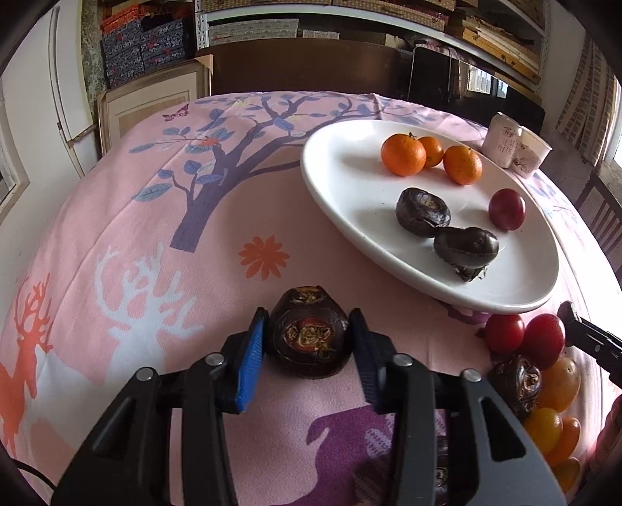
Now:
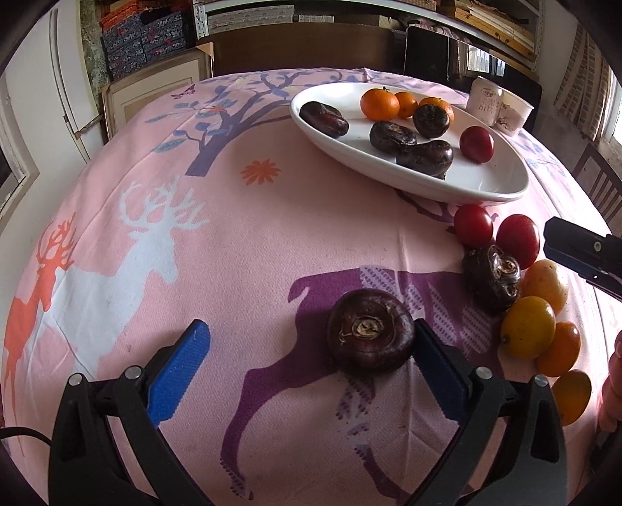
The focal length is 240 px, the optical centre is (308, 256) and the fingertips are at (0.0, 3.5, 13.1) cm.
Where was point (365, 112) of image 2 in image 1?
[387, 164]
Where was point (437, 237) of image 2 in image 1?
[466, 345]
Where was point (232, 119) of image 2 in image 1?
[227, 160]
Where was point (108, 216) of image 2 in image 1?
[84, 295]
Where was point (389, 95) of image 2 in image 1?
[416, 144]
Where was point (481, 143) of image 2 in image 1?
[512, 210]
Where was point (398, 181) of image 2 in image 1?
[436, 292]
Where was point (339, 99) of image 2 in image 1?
[356, 143]
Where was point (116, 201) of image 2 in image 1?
[91, 274]
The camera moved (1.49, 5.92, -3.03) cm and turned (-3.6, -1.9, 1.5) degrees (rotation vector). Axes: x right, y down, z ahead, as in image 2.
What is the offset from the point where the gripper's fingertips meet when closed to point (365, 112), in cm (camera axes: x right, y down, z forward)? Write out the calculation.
In image 1: (387, 164)
Lens distortion: too large to triangulate
Depth ≈ 23.0 cm
Right of the camera ≈ 6.5 cm
Down from the camera ≈ -16.2 cm
Offset = (right, down, depth) - fingertips = (6.5, -16.2, 23.0) - (0.0, 3.5, 13.1) = (6.5, -19.7, 9.9) cm
Between the fingers? no
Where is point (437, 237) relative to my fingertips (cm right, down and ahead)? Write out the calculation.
In image 1: (466, 345)
Lens distortion: too large to triangulate
Depth ≈ 14.7 cm
Right of the camera ≈ 8.9 cm
Down from the camera ≈ -1.3 cm
Offset = (right, down, depth) - fingertips = (8.9, -1.3, 14.7) - (0.0, 3.5, 13.1) = (8.9, -4.8, 1.6) cm
Between the fingers? no
